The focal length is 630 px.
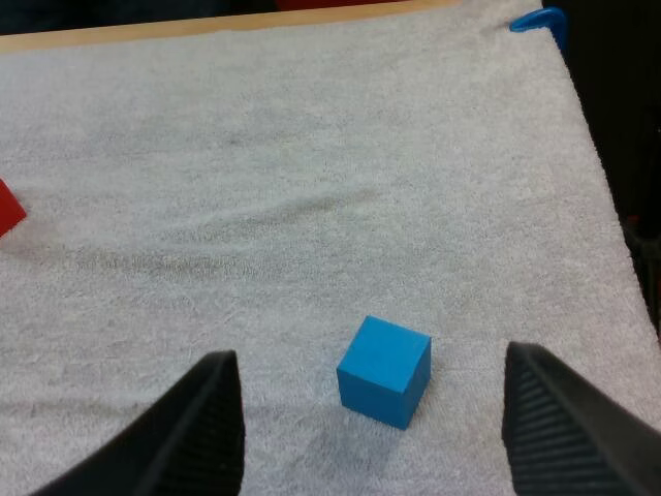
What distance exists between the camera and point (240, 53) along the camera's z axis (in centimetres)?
63.6

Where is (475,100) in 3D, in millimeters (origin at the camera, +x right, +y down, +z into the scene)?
(118, -135, 542)

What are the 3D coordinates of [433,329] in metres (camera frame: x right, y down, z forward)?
(0.059, 0.044, 0.390)

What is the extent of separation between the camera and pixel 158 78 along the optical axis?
2.031 feet

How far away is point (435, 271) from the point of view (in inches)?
16.55

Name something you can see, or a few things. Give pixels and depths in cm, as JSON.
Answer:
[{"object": "red cube", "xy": [8, 210], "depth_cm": 48.4}, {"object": "blue cube", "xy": [384, 370], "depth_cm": 32.9}]

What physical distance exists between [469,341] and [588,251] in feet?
0.358

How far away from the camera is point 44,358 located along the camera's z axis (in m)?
0.403

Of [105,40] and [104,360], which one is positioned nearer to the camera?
[104,360]

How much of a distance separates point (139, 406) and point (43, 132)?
0.322 metres

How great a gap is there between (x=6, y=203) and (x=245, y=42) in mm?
290

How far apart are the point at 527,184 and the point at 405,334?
0.617 ft

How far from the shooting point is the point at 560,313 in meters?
0.389

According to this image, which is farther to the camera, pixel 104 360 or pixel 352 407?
pixel 104 360

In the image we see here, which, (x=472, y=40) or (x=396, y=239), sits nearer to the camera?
(x=396, y=239)

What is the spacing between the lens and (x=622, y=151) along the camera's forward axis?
107.7cm

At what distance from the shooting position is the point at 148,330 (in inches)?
16.15

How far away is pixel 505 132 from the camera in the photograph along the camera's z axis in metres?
0.510
